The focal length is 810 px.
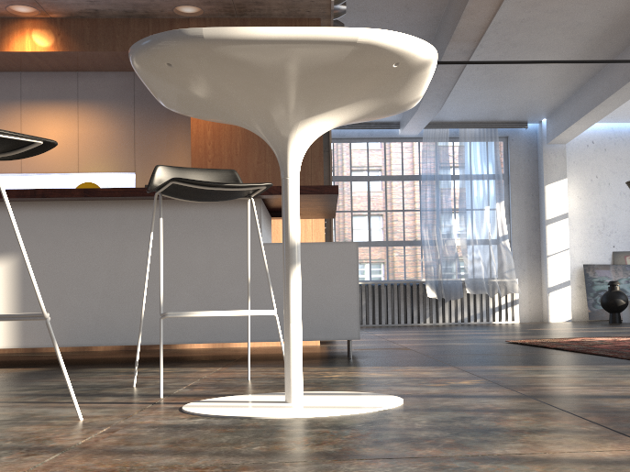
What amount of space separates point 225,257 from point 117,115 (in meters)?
3.27

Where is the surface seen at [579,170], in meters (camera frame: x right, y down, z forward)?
(5.32, -1.34, 16.12)

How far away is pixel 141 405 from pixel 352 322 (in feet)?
7.37

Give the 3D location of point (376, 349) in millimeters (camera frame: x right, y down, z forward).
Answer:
(428, 791, 5600)

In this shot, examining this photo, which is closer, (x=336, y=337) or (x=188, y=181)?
(x=188, y=181)

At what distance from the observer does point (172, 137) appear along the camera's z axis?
734 centimetres

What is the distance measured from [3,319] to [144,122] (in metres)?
5.36

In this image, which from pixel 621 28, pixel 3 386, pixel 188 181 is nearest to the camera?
pixel 188 181

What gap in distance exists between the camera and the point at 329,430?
1762mm

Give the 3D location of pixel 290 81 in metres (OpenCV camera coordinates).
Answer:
(-0.06, -0.40, 2.13)

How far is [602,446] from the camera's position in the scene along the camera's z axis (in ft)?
4.70

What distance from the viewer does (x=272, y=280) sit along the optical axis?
455 centimetres

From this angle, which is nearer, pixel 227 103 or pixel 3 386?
pixel 227 103

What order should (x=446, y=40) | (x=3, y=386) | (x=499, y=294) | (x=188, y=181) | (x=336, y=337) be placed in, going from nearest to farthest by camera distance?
(x=188, y=181)
(x=3, y=386)
(x=336, y=337)
(x=446, y=40)
(x=499, y=294)

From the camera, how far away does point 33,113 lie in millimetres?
7371

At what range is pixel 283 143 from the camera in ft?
7.62

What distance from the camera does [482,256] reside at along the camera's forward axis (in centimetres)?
1546

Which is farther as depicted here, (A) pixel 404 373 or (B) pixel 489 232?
(B) pixel 489 232

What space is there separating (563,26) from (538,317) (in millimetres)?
6929

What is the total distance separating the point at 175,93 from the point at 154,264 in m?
2.39

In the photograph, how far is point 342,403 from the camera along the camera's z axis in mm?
2226

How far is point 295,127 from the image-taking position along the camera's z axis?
90.2 inches

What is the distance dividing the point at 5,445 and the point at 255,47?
3.47 ft
